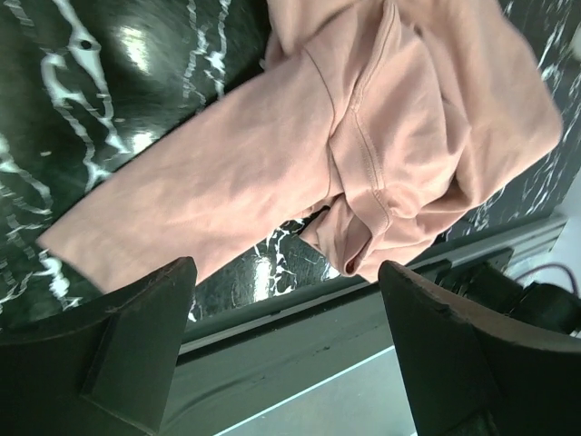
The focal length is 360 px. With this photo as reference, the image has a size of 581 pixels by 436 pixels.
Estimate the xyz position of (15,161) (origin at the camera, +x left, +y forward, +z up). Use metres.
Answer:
(0.137, 0.173, 0.030)

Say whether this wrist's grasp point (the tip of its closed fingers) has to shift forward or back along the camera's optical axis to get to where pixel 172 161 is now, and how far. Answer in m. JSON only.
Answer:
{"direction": "forward", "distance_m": 0.060}

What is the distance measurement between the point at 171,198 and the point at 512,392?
196mm

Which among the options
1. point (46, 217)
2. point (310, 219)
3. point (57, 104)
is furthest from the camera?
point (310, 219)

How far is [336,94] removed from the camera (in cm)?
20.2

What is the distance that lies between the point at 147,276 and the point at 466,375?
0.318ft

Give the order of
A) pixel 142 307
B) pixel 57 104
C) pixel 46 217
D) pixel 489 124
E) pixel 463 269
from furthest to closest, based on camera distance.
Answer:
pixel 463 269, pixel 489 124, pixel 46 217, pixel 57 104, pixel 142 307

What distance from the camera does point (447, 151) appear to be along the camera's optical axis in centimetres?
22.6

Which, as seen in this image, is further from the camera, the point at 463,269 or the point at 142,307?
the point at 463,269

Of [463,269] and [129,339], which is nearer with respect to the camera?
[129,339]

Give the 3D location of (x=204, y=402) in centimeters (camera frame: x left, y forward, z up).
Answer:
(8.3, 33.6, -17.3)

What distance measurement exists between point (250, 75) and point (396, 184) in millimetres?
119

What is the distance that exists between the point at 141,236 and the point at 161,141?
59 millimetres

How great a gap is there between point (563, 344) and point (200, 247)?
20.6 cm

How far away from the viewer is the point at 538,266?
2.411 feet

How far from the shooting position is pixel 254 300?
1.024 feet

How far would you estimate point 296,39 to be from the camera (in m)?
0.197

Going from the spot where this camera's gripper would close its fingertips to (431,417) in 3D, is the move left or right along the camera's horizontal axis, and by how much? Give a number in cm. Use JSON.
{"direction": "right", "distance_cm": 4.1}

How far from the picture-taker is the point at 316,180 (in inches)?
9.40

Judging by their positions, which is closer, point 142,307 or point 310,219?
point 142,307

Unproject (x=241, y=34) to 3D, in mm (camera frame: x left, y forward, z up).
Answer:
(29, 204, 108)

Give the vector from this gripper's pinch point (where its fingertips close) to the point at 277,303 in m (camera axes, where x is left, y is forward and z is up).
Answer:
(0.012, 0.188, -0.059)

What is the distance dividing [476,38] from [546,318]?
371mm

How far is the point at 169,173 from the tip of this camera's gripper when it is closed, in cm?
10.6

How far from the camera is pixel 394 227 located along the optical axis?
1.017ft

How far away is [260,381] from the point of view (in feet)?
1.212

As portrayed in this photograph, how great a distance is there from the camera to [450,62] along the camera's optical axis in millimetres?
231
